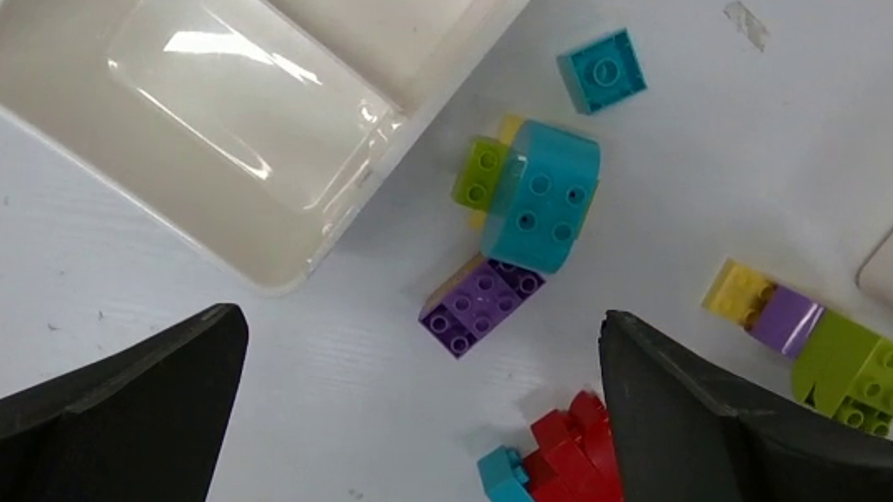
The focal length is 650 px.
1. For a loop over y counting down from height-1 in top-left-origin pixel coordinates, which is reached first, the small cyan brick located at [602, 70] or the purple brick located at [482, 304]?
the purple brick
2. To tow the small cyan brick located at [602, 70] further from the centre of the photo, which side of it should the rope be tied to, left or right?
right
3. Rotate this image 180 degrees: would the small cyan brick located at [602, 70] then appear lower than the purple brick located at [482, 304]?
yes
